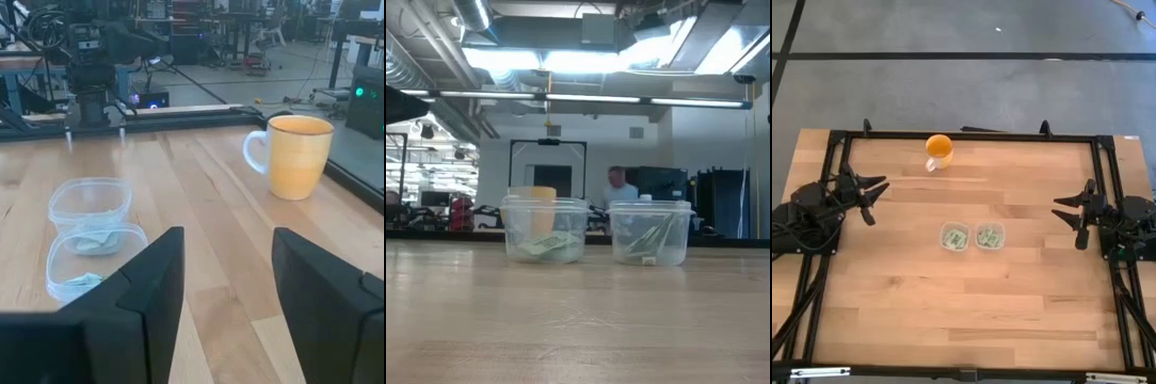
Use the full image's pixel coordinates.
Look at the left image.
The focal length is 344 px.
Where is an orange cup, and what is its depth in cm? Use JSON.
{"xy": [299, 155], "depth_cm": 45.8}
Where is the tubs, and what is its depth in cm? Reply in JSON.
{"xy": [90, 203], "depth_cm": 41.4}
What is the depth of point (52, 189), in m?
0.524
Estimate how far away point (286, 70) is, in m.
5.052
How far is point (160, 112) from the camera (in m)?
0.861
